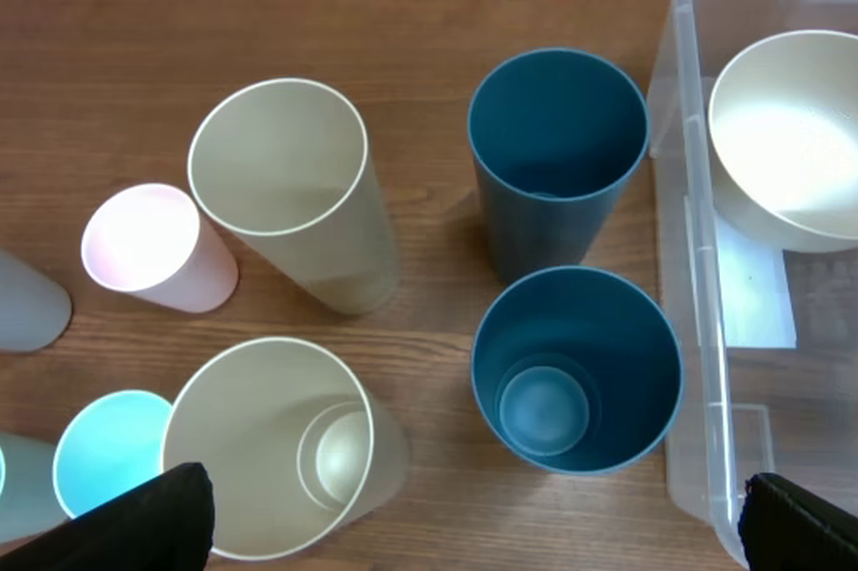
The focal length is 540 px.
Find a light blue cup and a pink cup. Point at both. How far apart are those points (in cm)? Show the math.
Light blue cup: pixel (107, 456), depth ≈ 33.6 cm
Pink cup: pixel (155, 255), depth ≈ 36.6 cm
Gap across the image ≈ 13.0 cm
Depth gap = 36.6 − 33.6 = 3.0 cm
Straight-line distance = √(gap across the image² + depth gap²) = √(13.0² + 3.0²) = 13.3 cm
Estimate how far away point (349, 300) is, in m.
0.375
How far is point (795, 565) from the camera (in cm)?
8.0
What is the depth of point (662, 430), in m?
0.221
